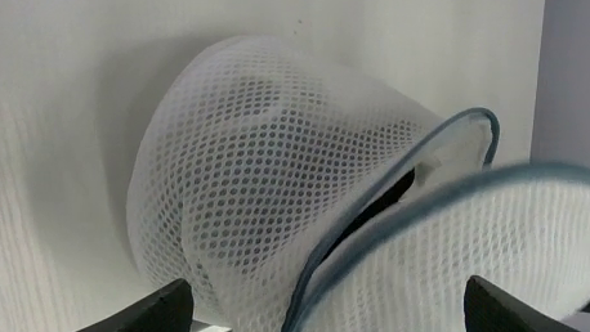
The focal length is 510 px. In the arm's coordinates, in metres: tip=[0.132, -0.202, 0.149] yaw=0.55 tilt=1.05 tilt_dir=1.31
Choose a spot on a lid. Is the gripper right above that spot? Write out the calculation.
Lid: at (325, 300)
Where the gripper would land: (86, 220)
Error right in the image ≈ 0.022 m
Error up in the image ≈ -0.016 m
Image right, in the arm's axes = (cos(yaw), sin(yaw)) = (cos(0.55), sin(0.55)) = (0.853, 0.523)
Image up, in the arm's axes = (-sin(yaw), cos(yaw)) = (-0.523, 0.853)
Move = error right * image right + error up * image up = 0.022 * (0.853, 0.523) + (-0.016) * (-0.523, 0.853) = (0.027, -0.002) m
New position = tip + move = (0.132, -0.202) + (0.027, -0.002) = (0.159, -0.204) m
Distance to move = sqrt(0.027^2 + (-0.002)^2) = 0.027 m
Lined up (within 0.02 m)? 0.027 >= 0.02, so no
